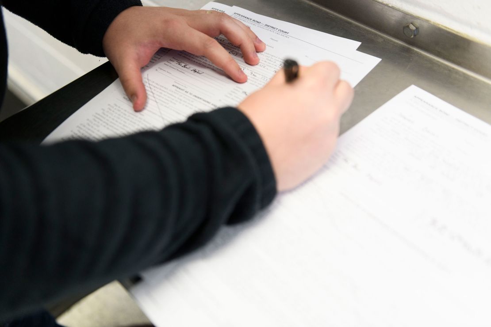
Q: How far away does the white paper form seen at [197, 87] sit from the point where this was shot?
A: around 44.2 centimeters
